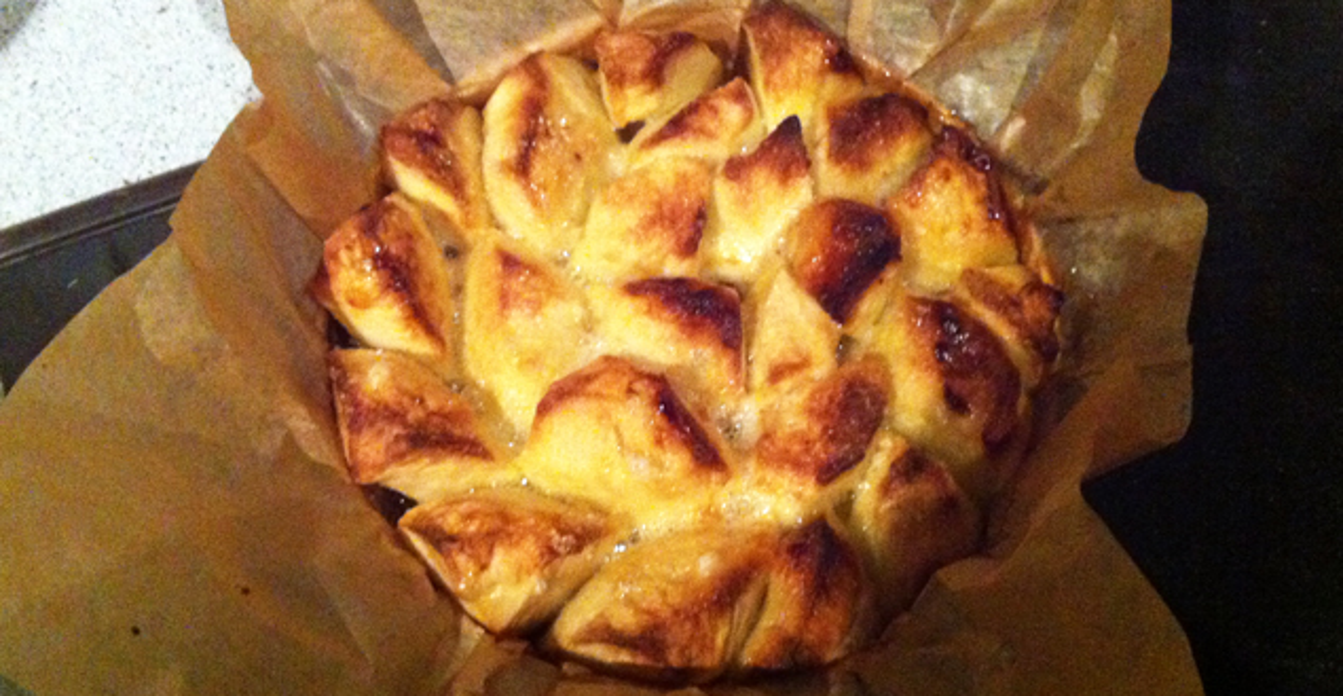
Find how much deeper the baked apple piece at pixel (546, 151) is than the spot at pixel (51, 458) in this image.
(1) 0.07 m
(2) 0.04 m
1
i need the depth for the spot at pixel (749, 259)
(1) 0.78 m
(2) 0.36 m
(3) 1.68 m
2
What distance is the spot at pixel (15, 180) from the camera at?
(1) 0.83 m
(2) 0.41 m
2
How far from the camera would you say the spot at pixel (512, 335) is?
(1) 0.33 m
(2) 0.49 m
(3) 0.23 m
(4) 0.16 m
1
